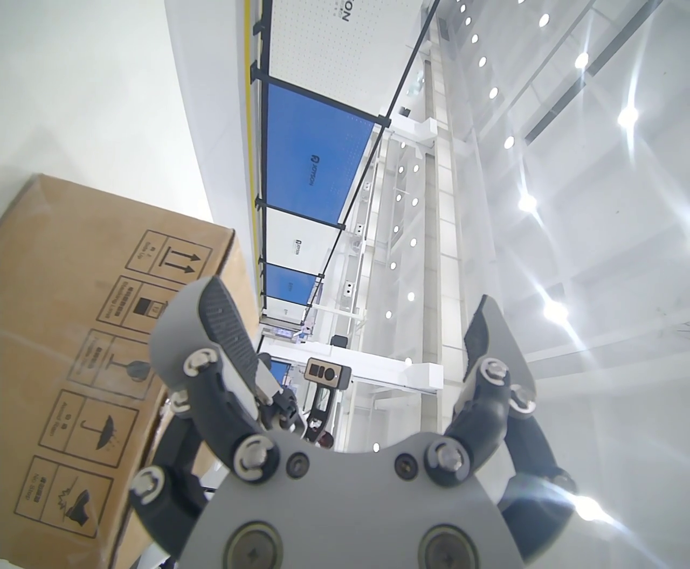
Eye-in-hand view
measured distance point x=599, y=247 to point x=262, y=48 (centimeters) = 445
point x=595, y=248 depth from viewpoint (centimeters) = 335
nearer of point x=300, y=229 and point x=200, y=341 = point x=200, y=341
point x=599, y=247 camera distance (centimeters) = 330
